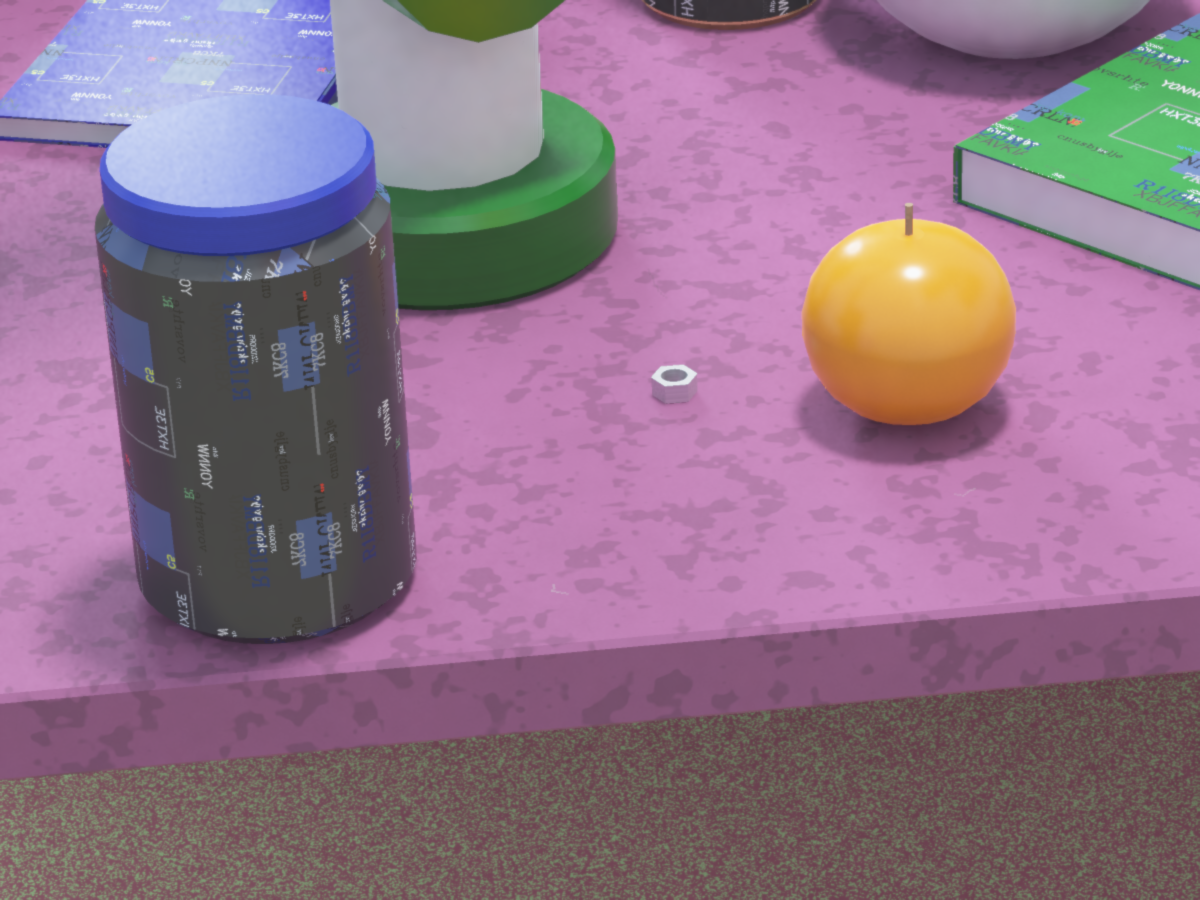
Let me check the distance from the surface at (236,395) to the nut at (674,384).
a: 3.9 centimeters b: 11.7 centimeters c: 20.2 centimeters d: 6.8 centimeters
c
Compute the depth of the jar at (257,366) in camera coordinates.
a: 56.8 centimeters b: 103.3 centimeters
b
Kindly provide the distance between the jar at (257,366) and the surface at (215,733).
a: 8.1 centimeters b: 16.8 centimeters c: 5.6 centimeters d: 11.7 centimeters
d
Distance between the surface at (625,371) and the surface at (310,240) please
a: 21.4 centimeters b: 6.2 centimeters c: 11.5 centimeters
a
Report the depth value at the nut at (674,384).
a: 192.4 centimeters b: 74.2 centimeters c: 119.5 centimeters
c
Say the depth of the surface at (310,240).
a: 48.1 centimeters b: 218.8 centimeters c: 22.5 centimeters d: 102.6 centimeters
d
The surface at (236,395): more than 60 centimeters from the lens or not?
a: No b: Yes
b
